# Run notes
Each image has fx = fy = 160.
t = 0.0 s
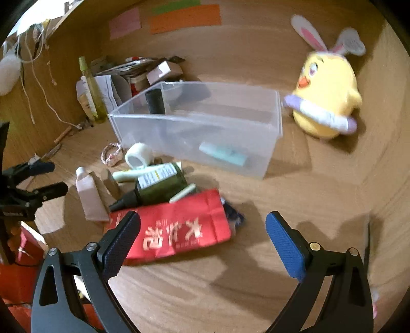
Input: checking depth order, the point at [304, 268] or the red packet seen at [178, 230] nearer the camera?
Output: The point at [304, 268].
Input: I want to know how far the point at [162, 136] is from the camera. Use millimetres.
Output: Close to 217 mm.
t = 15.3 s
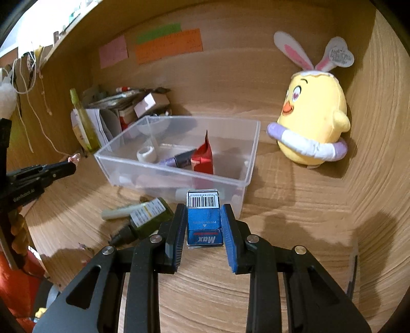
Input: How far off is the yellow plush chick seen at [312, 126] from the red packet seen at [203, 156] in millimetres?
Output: It comes to 170 mm.
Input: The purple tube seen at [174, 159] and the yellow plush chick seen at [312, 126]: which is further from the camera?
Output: Farther: the purple tube
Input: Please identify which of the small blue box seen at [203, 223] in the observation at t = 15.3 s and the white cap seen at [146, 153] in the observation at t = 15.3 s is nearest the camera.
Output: the small blue box
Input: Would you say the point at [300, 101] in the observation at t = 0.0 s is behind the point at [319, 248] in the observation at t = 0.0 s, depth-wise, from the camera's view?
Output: yes
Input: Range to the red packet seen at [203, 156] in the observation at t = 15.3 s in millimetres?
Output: 196 mm from the camera.
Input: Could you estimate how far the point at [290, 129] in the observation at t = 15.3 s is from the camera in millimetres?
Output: Estimated at 218 mm.
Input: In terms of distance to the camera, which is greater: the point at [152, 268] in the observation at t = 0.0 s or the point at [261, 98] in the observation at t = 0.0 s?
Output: It's the point at [261, 98] in the observation at t = 0.0 s.
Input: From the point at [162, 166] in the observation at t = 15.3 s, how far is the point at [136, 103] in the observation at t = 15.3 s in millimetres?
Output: Close to 286 mm.
